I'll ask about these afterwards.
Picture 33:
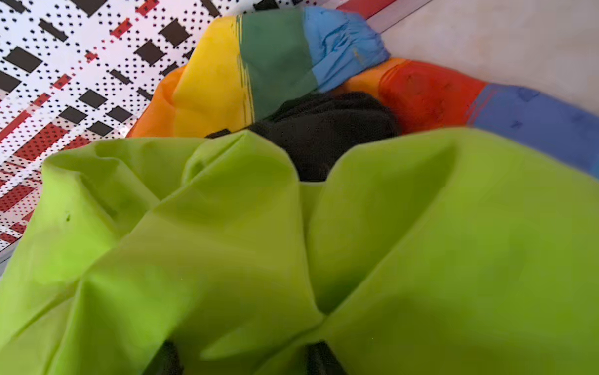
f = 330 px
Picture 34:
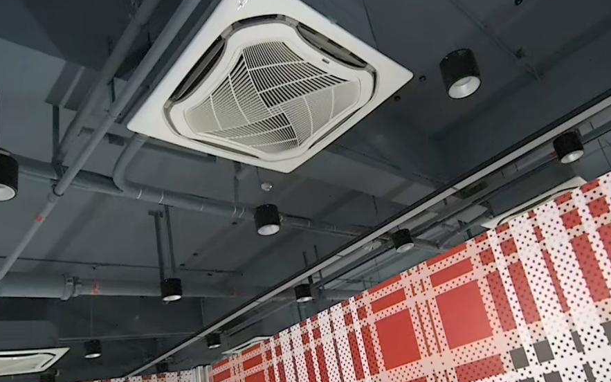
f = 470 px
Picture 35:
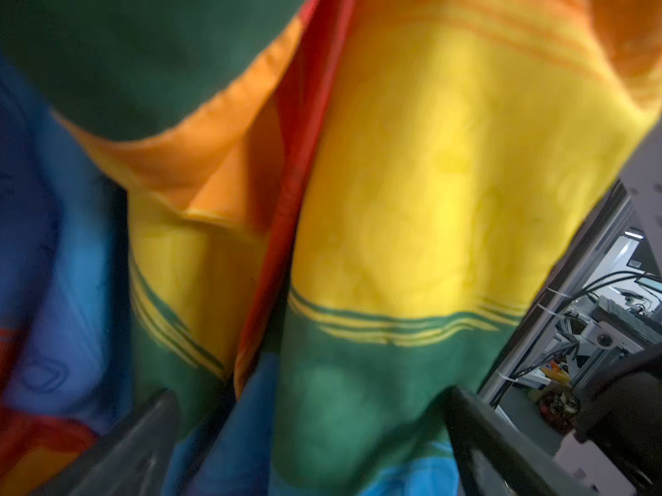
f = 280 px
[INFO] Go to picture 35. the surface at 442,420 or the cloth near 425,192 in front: The cloth near 425,192.
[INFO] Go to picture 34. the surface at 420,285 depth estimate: 64.5 centimeters.
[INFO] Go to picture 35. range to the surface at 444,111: 6.2 centimeters.
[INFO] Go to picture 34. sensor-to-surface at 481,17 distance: 308.0 centimeters.
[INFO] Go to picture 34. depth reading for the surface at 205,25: 173.3 centimeters.
